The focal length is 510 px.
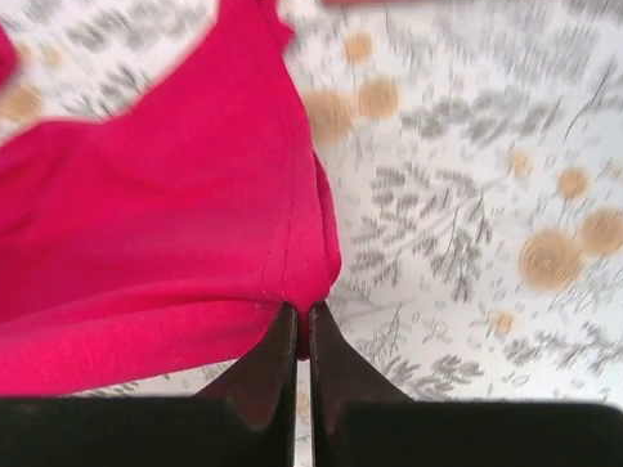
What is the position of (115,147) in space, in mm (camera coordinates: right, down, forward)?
(-135, -59, 347)

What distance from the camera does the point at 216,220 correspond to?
32.3cm

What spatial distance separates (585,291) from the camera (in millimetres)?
332

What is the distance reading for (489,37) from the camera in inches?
13.79

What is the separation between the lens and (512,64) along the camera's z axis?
0.348 meters

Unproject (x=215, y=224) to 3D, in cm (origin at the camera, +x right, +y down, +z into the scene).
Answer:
(-6.1, -0.6, 32.1)

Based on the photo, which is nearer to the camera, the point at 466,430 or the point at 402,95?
the point at 466,430

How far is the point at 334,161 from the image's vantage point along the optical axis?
352mm

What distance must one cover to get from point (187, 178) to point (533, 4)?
26.5 cm

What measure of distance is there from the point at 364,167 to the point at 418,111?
0.177 ft

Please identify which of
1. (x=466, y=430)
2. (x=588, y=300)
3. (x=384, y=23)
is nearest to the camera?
(x=466, y=430)

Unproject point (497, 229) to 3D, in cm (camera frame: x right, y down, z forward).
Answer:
(12.5, -0.3, 34.0)

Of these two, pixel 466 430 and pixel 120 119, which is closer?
pixel 466 430

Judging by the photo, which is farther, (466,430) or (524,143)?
(524,143)

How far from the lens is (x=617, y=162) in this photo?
0.337 meters

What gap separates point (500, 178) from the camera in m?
0.342

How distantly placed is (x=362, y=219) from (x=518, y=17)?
0.578 feet

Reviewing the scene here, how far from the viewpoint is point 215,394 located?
0.260 ft

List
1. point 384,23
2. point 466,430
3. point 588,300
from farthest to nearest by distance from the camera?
point 384,23
point 588,300
point 466,430

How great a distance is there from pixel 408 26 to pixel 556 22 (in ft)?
0.330

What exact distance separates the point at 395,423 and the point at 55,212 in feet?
1.203

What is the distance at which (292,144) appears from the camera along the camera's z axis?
33.0 cm

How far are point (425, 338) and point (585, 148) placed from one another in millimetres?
167
